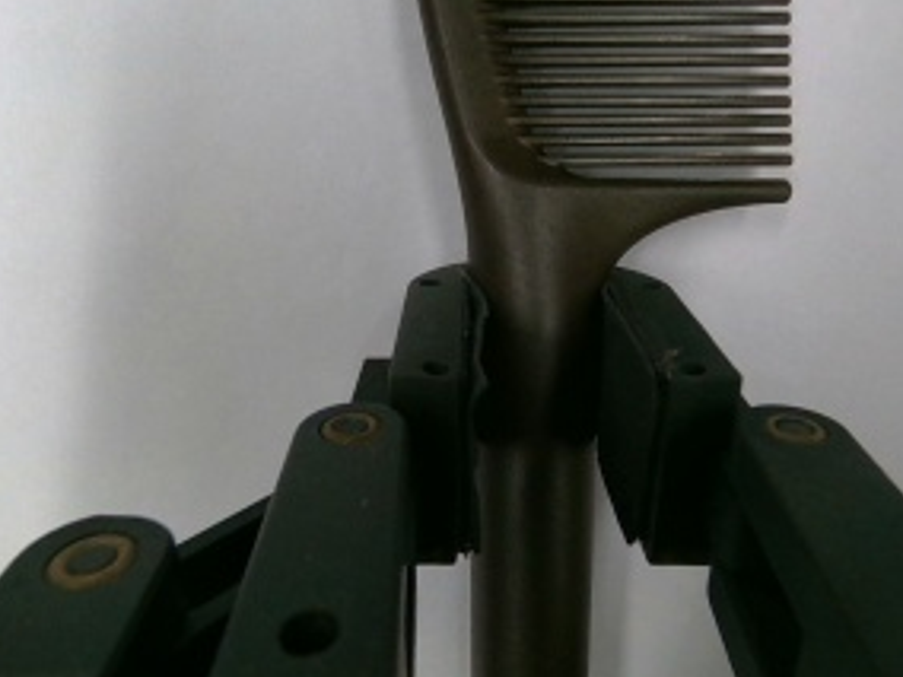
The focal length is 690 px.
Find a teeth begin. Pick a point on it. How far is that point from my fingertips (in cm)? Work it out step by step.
Where the fingertips would meet: at (548, 336), depth: about 11.2 cm
Teeth begin: at (637, 39), depth: about 8.6 cm
Ahead = object depth - fingertip depth = 8.6 - 11.2 = -2.6 cm
Right of the fingertips: about 0.9 cm
Down from the fingertips: about -3.8 cm
Total distance = sqrt(ahead^2 + right^2 + down^2) = sqrt((-2.6)^2 + 0.9^2 + (-3.8)^2) = 4.7 cm
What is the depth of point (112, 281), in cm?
11.1
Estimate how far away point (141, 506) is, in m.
0.121
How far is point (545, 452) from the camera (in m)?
0.094
